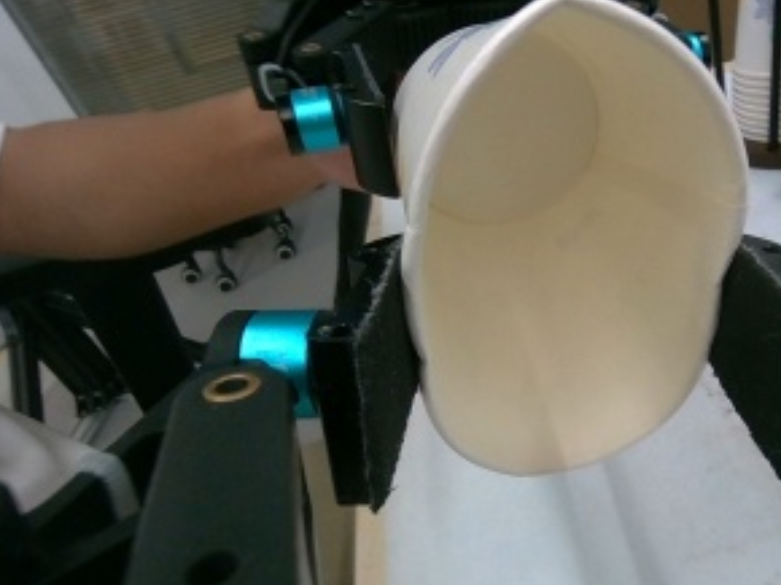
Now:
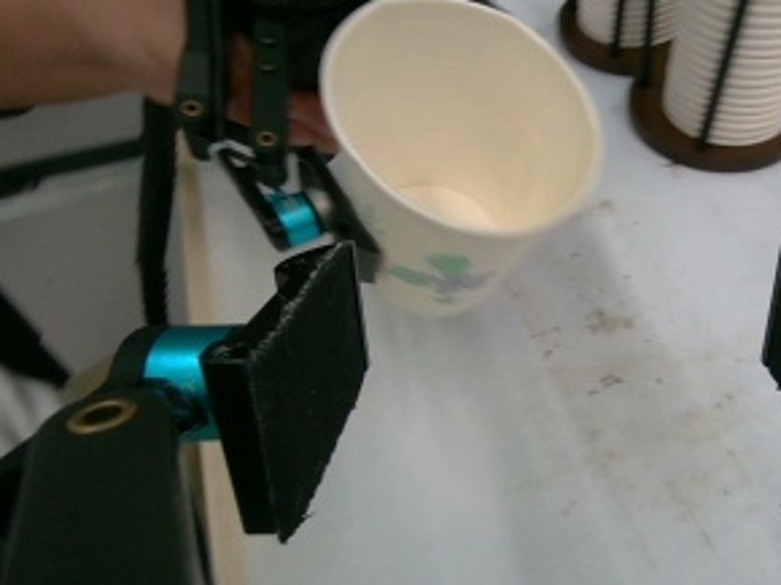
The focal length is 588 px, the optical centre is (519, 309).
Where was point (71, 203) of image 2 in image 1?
hidden
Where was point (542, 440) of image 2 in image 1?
[732, 500]
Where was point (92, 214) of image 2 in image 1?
hidden
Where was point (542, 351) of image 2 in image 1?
[722, 409]
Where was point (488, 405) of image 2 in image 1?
[663, 462]
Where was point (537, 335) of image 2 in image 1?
[715, 393]
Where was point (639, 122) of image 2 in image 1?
out of view
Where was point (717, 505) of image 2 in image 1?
out of view
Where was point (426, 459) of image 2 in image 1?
[593, 517]
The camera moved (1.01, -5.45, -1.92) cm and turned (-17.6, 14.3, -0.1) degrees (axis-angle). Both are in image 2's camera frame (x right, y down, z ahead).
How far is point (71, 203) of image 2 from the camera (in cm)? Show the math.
Match in image 1: hidden, so can't triangulate
Depth ≈ 128.8 cm
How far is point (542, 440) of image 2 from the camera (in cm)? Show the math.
Match in image 1: (732, 500)
Lens distortion: small
Corrected for the turn = (732, 500) rotated by (17.6, -14.3, 0.1) degrees = (570, 308)
Disparity in y = 308 − 440 = -132 px
Pixels from centre = 308 − 309 = -1 px
Depth = (focal length × move down − pixels from centre × move ahead) / disparity = (588 × (-5.45) − (-1) × (-1.92)) / (-132) = (-3204.6 − 1.92) / (-132) = -3206.52 / (-132) = 24.3 cm
